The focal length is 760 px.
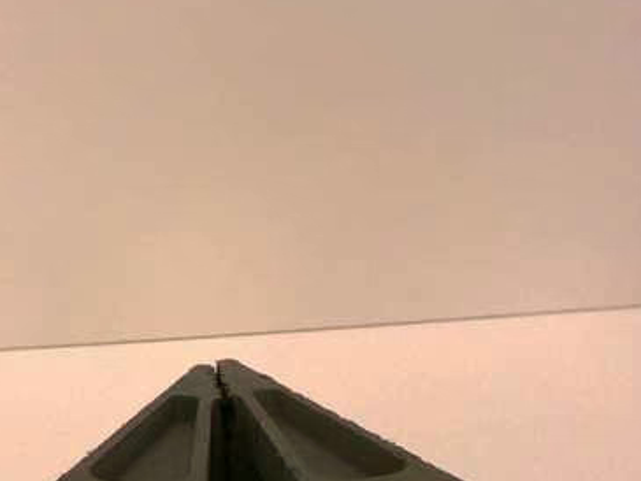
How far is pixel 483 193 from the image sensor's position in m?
0.660

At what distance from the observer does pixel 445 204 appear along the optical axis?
2.156ft

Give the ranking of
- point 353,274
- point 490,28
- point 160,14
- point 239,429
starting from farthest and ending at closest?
point 353,274, point 490,28, point 160,14, point 239,429

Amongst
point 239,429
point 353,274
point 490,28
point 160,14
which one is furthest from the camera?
point 353,274

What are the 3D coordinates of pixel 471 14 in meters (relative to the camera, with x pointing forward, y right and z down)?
(0.575, 0.103, -0.160)

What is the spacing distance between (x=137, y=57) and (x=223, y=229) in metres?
0.160

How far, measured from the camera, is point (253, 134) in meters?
0.583

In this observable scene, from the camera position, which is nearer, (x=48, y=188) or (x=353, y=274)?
(x=48, y=188)

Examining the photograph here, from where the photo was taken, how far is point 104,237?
1.969 ft

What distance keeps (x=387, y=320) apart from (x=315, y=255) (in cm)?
10.4

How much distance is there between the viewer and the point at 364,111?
0.596 m

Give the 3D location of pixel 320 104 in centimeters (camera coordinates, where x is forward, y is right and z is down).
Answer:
(58.4, -0.3, -10.2)

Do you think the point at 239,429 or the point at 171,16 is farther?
the point at 171,16

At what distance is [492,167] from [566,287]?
15.4cm

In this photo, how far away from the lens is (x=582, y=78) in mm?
624

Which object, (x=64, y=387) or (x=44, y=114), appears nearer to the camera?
(x=44, y=114)

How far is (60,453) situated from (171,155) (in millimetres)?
244

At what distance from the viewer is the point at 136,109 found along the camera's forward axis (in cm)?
55.0

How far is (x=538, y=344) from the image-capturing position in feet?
2.323

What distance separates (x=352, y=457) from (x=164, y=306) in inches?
22.46

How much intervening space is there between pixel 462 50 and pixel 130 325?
347 mm

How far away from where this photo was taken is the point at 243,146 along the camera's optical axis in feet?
1.926

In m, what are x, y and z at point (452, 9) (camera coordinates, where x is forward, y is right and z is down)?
(0.570, 0.089, -0.163)
